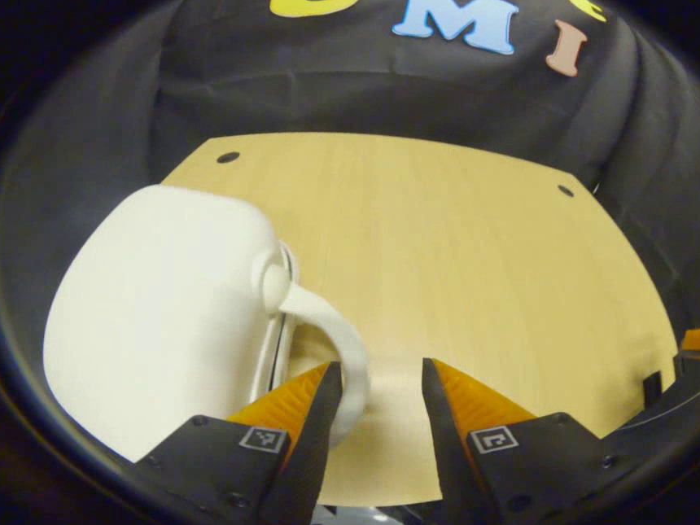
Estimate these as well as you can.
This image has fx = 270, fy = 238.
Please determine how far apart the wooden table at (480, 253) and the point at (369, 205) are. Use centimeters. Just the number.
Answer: 23.6
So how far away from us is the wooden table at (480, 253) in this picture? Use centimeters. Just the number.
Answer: 41.9
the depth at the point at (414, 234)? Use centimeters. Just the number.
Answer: 44.7
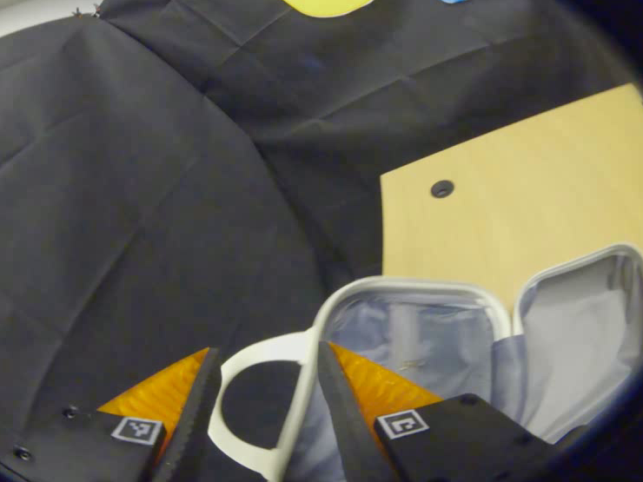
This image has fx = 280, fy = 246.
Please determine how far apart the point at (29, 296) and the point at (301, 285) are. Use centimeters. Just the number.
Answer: 94.5
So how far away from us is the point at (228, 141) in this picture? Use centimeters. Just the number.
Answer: 100.0
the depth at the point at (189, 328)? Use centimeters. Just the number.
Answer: 63.8
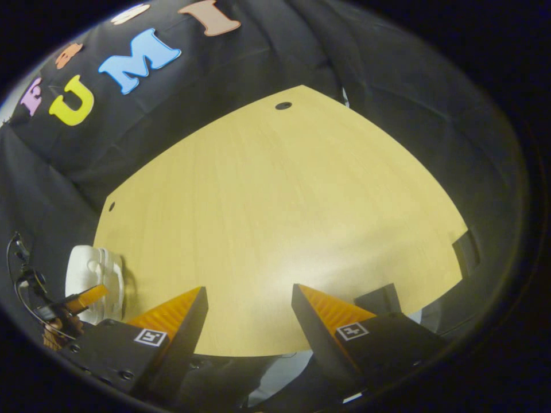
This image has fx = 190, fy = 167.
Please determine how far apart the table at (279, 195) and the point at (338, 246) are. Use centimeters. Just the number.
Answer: 14.5
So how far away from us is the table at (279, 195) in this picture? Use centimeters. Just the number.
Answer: 32.9
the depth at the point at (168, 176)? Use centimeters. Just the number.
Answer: 50.4
